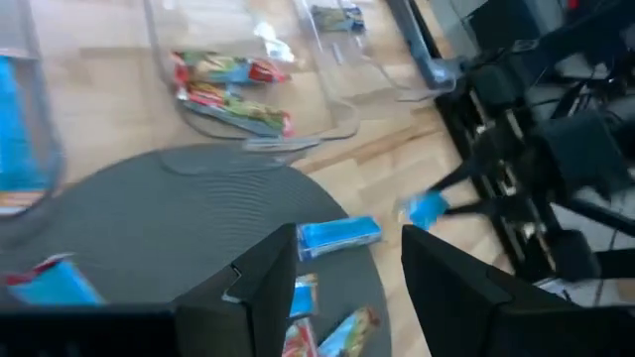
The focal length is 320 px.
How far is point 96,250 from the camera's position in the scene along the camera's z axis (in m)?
0.24

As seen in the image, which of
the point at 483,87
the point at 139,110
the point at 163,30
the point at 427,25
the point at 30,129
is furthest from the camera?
the point at 427,25

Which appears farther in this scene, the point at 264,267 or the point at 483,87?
the point at 483,87

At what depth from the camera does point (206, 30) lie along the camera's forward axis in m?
0.36

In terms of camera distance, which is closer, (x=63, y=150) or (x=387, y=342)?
(x=63, y=150)

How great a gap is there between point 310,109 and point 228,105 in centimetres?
13.0

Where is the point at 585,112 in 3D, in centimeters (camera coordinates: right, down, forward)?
(20.4, -5.3, 24.4)

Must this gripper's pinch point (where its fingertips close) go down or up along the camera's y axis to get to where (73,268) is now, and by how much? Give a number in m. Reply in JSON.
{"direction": "down", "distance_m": 0.041}

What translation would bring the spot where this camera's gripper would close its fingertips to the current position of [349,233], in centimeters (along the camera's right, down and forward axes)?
(2.4, 4.2, 26.4)

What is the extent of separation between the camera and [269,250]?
0.08 m

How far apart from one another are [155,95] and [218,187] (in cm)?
10.7

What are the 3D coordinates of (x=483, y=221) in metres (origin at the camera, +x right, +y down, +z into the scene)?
(0.305, 0.076, 0.598)

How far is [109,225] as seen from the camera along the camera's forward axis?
253 millimetres

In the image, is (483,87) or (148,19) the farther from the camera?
(483,87)

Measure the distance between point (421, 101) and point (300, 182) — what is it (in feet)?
1.11

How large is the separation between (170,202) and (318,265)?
0.549 feet

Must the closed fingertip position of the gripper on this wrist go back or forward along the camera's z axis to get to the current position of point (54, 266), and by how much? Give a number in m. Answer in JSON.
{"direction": "forward", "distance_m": 0.104}

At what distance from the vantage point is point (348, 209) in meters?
0.41

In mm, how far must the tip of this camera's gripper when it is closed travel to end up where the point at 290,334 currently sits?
221

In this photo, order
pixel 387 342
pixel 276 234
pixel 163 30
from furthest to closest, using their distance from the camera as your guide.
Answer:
1. pixel 387 342
2. pixel 163 30
3. pixel 276 234

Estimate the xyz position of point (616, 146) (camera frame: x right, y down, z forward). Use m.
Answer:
(0.208, -0.025, 0.223)

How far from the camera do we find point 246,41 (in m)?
0.40

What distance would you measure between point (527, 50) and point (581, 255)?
1.256 ft

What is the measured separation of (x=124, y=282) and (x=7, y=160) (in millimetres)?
114

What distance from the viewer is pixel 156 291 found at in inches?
10.18

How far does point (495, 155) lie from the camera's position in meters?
0.27

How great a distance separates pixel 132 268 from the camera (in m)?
0.25
